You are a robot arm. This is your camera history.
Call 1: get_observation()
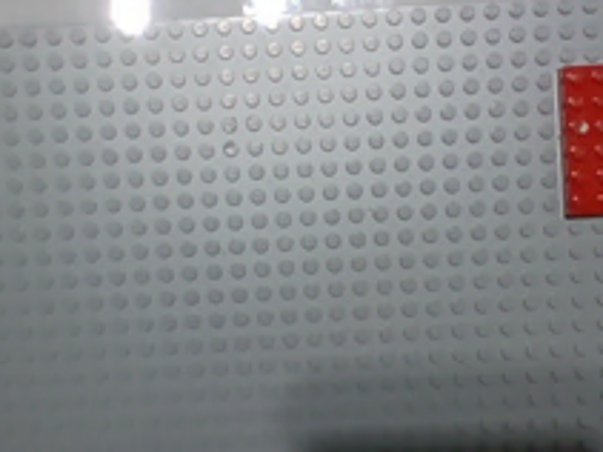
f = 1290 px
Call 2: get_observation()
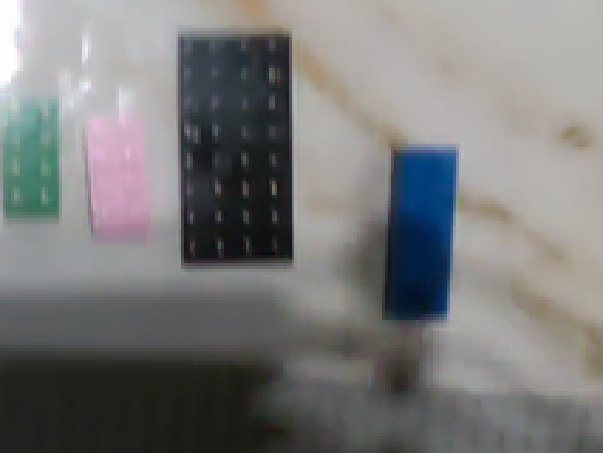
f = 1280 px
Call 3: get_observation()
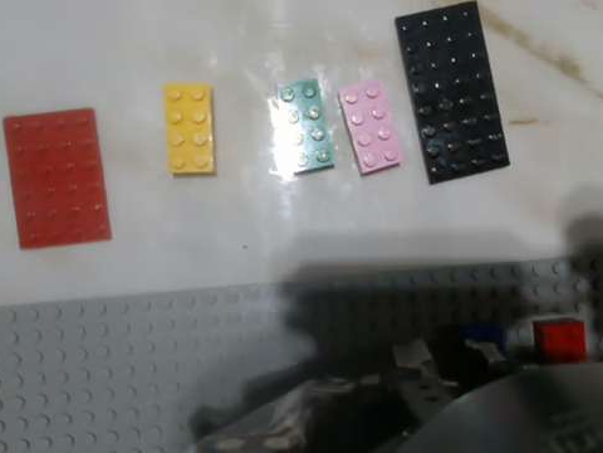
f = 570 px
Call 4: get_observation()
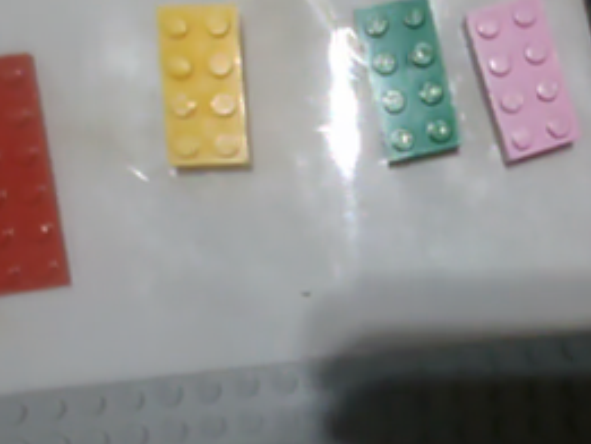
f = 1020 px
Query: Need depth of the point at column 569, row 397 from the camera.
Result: 22.0 centimeters
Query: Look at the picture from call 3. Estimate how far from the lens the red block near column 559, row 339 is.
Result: 20.9 centimeters
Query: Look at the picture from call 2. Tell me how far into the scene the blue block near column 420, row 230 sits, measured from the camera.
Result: 37.7 centimeters
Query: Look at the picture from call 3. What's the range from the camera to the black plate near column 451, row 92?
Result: 21.4 centimeters
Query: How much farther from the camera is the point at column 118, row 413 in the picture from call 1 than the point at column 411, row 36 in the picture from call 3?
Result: 21.2 centimeters
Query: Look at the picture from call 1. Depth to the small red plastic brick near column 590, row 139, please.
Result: 41.6 centimeters
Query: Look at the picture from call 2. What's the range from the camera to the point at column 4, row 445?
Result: 35.3 centimeters
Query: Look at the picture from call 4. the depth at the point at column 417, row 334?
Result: 22.2 centimeters
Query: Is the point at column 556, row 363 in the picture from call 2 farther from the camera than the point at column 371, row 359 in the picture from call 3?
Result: yes
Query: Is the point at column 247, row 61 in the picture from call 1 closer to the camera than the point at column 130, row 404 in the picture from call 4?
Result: no
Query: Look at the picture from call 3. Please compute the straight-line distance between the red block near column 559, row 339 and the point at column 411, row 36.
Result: 12.8 centimeters
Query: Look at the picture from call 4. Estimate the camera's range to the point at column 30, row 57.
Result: 22.5 centimeters
